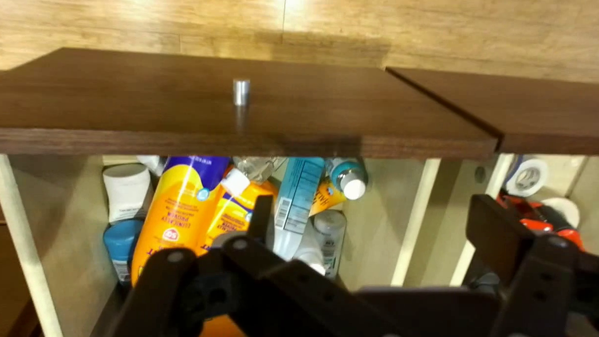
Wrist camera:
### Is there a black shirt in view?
No.

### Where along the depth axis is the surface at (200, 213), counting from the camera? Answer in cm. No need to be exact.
36 centimeters.

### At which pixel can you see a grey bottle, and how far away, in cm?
(330, 237), 42 centimeters

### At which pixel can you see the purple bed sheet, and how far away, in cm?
No purple bed sheet in view.

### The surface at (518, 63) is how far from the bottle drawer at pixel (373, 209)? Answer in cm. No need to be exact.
126 centimeters.

